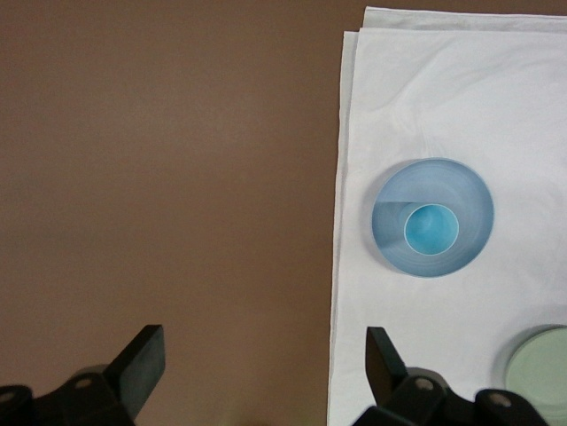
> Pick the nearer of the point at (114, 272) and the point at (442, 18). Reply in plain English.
I'd say the point at (442, 18).
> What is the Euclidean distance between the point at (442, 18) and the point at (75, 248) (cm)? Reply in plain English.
approx 72.4 centimeters
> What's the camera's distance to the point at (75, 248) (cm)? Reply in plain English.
61.7 centimeters or so.
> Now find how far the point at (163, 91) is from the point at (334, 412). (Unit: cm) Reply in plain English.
Around 65.2 centimeters.
